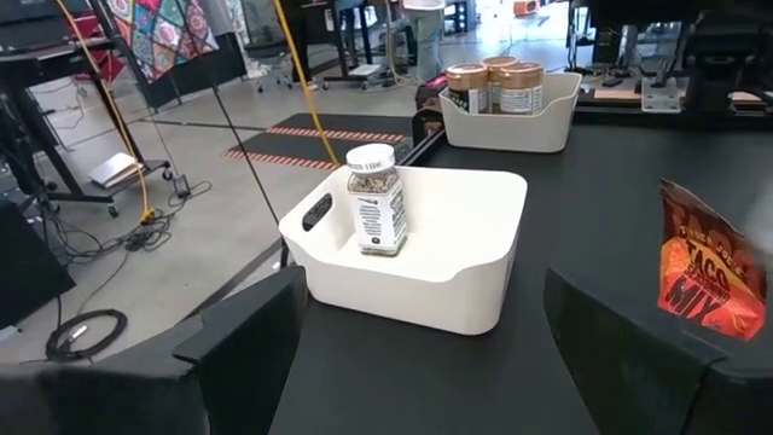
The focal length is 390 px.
distance from camera to the white-lidded jar at column 375, row 186: 0.372 m
the white-lidded jar at column 375, row 186 measured width: 0.052 m
the white-lidded jar at column 375, row 186 real-world length: 0.113 m
